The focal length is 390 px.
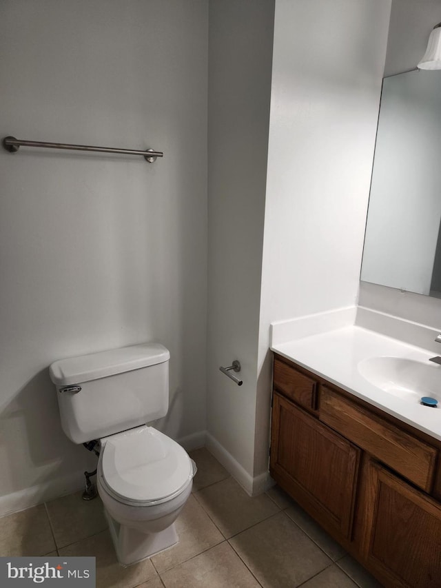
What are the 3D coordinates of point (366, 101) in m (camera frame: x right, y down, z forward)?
(0.66, -0.86, 1.75)

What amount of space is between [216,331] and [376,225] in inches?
37.6

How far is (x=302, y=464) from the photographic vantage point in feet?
5.59

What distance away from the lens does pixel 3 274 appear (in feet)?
5.20

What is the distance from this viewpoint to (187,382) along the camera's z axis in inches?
85.5

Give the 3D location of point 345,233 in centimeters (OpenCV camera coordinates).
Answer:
(60, -29, 187)

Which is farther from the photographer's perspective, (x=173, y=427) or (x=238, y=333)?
(x=173, y=427)

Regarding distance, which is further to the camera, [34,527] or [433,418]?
[34,527]

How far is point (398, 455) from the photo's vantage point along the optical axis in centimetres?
127

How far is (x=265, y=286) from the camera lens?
5.50ft

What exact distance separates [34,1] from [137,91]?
46 cm

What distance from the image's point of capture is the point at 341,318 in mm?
1965

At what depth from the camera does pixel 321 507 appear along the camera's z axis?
163 cm

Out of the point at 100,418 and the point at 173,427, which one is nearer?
the point at 100,418

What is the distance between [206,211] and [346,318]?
2.95ft

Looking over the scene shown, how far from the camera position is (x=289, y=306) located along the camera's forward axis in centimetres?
177

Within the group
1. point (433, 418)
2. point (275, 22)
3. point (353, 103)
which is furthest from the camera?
point (353, 103)

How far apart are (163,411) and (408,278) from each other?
130cm

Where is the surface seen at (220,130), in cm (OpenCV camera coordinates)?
(0, -76, 182)

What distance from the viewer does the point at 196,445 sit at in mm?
2285

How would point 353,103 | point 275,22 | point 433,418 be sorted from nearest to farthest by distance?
1. point 433,418
2. point 275,22
3. point 353,103

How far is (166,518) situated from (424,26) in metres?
2.17

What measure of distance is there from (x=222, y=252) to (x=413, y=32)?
4.03ft
